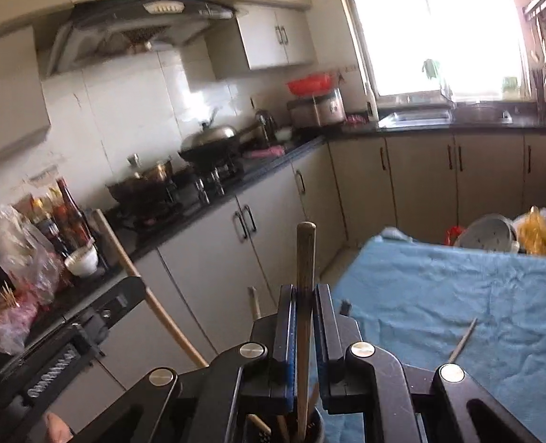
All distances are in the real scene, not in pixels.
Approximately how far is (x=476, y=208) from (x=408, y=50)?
115.5 cm

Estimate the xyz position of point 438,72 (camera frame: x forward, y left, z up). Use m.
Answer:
(1.297, -0.921, 0.856)

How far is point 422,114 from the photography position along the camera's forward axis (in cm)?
145.6

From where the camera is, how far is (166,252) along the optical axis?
35.94 inches

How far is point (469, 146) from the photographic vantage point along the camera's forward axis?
1099 mm

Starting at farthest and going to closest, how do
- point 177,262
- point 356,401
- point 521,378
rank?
point 177,262 > point 521,378 > point 356,401

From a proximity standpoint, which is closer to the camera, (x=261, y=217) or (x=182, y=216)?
(x=182, y=216)

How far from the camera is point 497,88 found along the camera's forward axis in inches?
49.88

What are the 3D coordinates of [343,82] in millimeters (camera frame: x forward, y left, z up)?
(1872, -492, 1003)

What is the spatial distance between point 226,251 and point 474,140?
1.21m

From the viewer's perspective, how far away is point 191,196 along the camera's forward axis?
1.14 meters

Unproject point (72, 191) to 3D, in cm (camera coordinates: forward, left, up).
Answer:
(107.5, 90.3, 12.8)

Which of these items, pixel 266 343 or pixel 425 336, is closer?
pixel 266 343

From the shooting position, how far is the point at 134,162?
3.494ft

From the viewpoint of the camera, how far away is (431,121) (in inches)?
49.76

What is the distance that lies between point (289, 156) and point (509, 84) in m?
1.46

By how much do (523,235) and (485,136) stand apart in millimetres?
670

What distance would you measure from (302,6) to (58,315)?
2.20 metres

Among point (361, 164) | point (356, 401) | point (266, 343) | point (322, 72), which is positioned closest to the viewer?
point (356, 401)

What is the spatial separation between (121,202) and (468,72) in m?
2.06

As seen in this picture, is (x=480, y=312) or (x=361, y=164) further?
(x=361, y=164)

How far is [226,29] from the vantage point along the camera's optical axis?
137.9 centimetres

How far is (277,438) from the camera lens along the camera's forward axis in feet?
0.74
